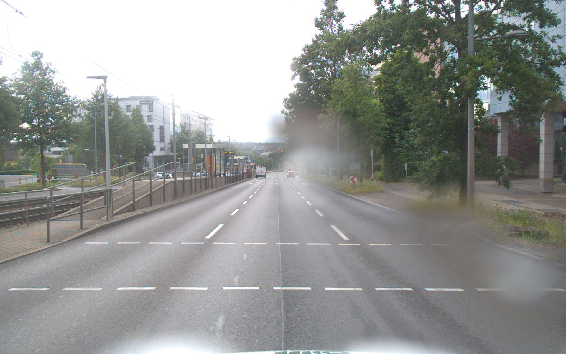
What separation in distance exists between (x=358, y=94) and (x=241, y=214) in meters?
21.5

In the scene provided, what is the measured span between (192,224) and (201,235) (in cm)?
272

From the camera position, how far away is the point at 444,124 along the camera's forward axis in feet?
53.8

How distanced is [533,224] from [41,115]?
4927 centimetres

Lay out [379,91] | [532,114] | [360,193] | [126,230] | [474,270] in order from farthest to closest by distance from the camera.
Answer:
[379,91], [360,193], [532,114], [126,230], [474,270]

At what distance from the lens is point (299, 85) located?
44.9 metres

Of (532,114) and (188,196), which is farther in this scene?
(188,196)

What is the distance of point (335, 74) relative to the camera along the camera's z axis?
44985mm

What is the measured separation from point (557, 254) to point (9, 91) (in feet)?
146

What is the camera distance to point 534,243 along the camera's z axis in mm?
10630

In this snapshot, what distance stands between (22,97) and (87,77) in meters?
41.2

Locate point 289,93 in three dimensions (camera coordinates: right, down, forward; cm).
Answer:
(22, -723, 4452)

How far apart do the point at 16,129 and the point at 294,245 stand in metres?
40.9

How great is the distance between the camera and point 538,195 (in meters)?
33.2

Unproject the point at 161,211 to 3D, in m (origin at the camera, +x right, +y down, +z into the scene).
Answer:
(-4.92, 1.38, 18.61)

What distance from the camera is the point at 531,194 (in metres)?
33.3

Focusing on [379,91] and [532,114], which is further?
[379,91]

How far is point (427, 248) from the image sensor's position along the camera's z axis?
33.0 feet

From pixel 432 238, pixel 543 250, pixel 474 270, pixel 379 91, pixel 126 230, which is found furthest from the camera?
pixel 379 91

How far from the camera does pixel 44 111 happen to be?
4904 centimetres

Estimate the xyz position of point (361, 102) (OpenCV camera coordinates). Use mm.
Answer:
(5805, -5374, 37594)

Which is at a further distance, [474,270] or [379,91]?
[379,91]

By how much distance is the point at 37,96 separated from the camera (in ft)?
162
